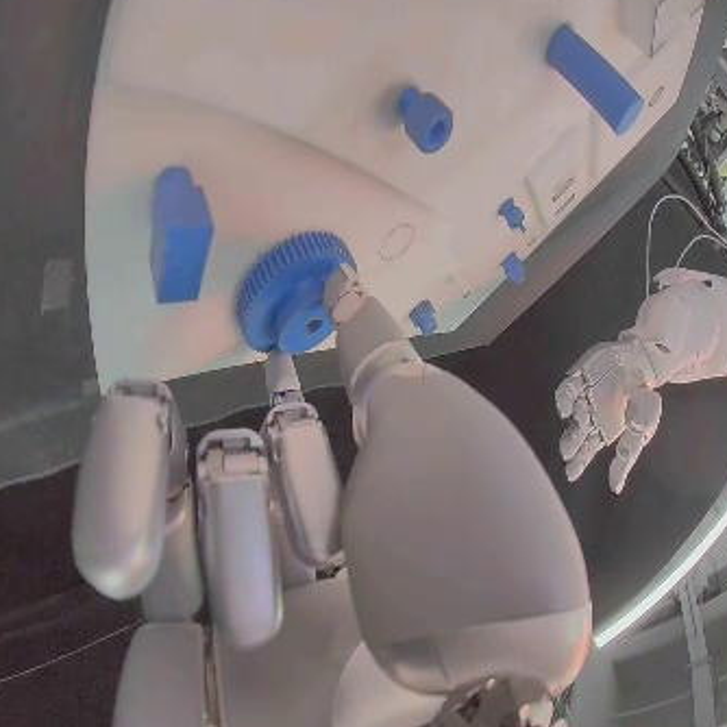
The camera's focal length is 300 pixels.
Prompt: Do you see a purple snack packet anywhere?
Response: no

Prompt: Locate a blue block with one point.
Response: (181, 231)

